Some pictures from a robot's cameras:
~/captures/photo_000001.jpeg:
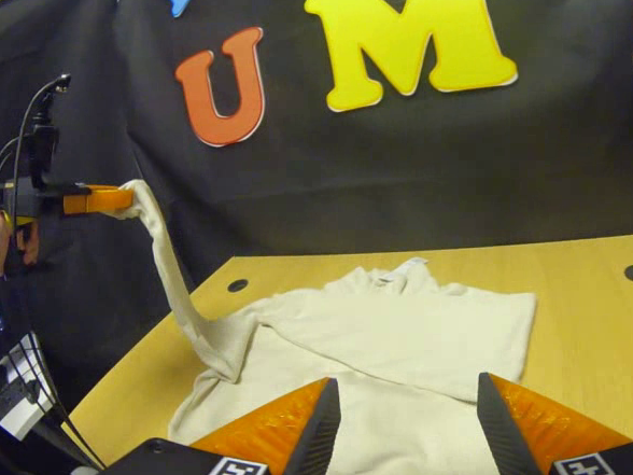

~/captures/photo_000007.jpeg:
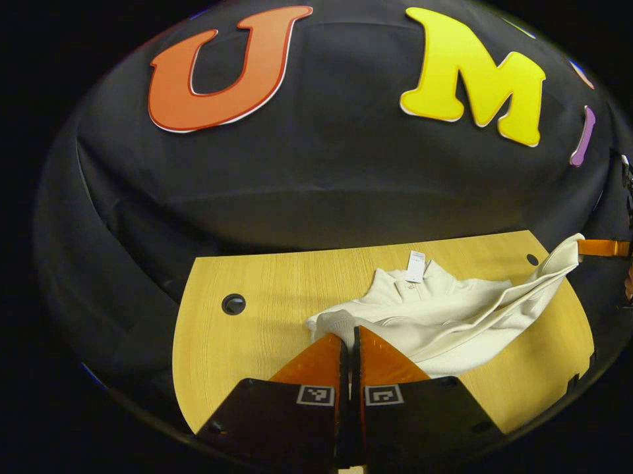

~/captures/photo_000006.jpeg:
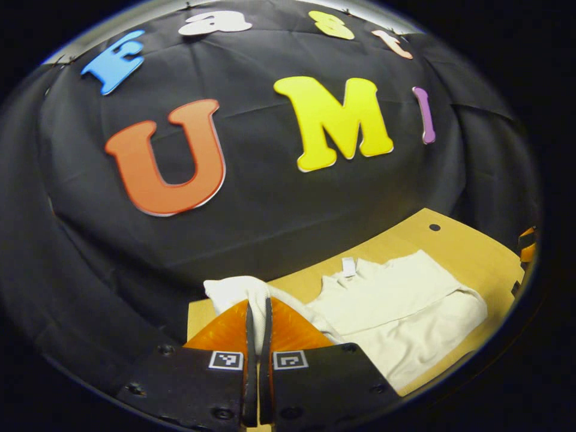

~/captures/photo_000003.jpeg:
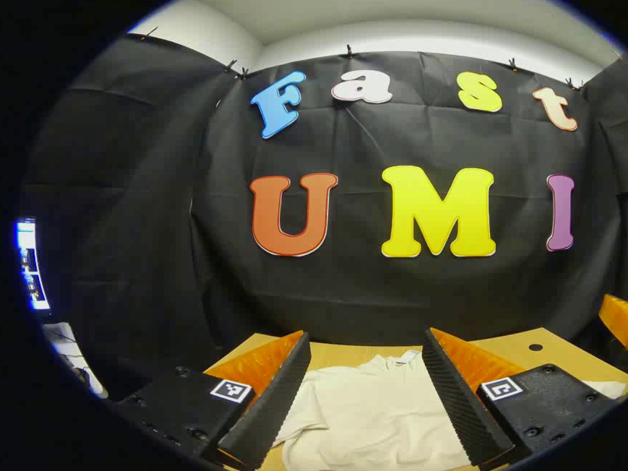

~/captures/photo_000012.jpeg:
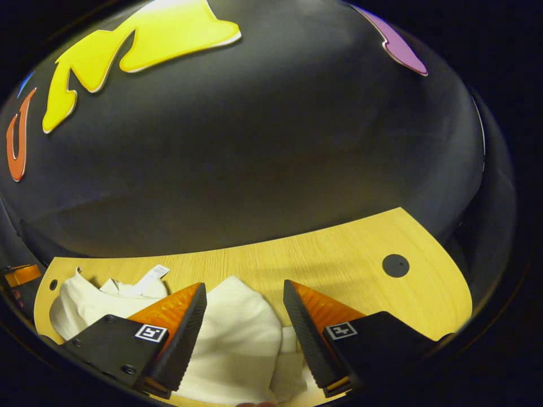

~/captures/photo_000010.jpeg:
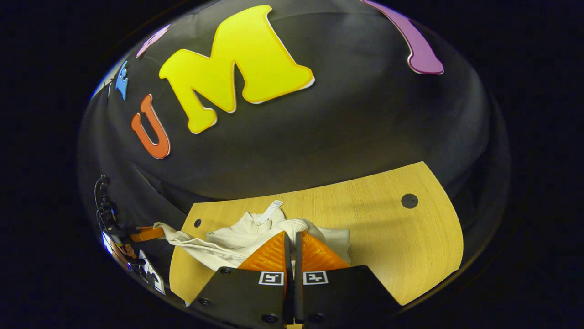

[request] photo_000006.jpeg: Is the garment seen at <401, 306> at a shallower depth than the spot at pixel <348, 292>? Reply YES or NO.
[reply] YES
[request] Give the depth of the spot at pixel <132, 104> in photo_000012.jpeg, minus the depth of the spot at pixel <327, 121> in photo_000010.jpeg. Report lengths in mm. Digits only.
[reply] -160
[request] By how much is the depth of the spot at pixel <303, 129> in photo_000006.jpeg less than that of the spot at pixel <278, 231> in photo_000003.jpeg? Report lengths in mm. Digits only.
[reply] 322
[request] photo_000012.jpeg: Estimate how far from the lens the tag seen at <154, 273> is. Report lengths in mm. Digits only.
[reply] 257
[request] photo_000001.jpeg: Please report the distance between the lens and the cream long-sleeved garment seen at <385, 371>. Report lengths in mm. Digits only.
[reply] 419
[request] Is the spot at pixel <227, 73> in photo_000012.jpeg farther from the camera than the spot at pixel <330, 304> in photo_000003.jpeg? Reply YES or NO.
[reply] NO
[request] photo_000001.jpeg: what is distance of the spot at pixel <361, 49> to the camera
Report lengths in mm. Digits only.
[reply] 534
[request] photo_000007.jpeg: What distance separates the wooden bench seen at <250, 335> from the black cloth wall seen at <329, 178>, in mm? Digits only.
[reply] 349
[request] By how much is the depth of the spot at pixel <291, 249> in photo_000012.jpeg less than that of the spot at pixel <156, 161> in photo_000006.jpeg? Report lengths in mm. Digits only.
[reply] 60
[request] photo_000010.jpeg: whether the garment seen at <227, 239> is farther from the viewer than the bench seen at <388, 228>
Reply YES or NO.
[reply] YES
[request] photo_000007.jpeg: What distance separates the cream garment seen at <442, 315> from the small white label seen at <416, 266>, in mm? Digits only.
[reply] 140
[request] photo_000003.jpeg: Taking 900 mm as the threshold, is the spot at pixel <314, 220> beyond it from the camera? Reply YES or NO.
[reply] NO
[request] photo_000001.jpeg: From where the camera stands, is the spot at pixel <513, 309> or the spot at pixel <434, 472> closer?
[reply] spot at pixel <434, 472>
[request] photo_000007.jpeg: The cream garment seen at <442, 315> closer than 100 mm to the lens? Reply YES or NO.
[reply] NO
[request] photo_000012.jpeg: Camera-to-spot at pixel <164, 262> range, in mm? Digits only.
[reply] 294
